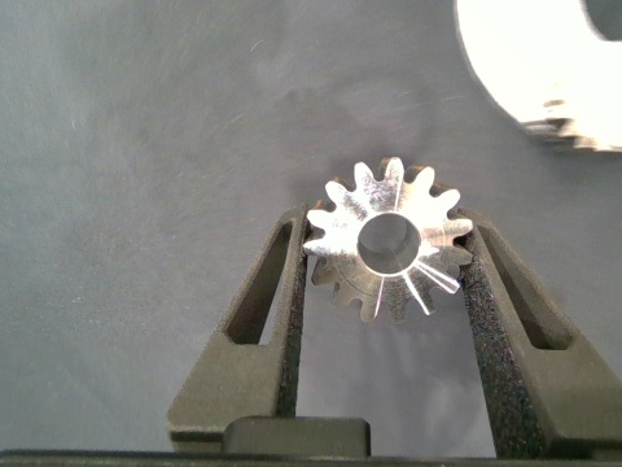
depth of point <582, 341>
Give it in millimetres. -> Roughly 73 mm from the viewpoint.
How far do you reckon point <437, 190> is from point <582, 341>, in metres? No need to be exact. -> Close to 0.05 m.
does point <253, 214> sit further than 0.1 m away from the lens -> Yes.
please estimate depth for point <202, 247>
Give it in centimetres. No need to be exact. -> About 21 cm from the camera.
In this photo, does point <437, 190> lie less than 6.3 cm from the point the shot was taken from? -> No.
